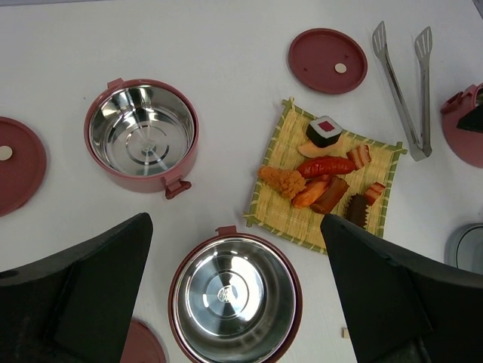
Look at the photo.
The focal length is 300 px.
<question>Give me the longest visible dimension of the food located at 287,181. [mm]</question>
<answer>59</answer>
<question>What would you say the width of the red lid located at 326,60 is in mm?</question>
<answer>144</answer>
<question>how wide the sushi roll located at 324,131 is in mm?</question>
<answer>48</answer>
